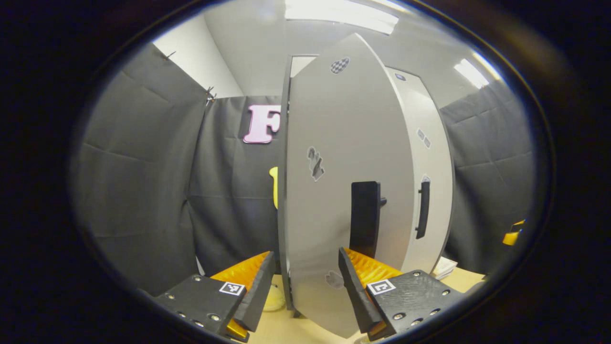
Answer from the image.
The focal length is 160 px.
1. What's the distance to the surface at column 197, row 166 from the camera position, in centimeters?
around 76.6 cm
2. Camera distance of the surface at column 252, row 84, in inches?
around 91.3 in
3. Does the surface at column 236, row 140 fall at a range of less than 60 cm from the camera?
nope
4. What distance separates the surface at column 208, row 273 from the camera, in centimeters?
around 65.0 cm
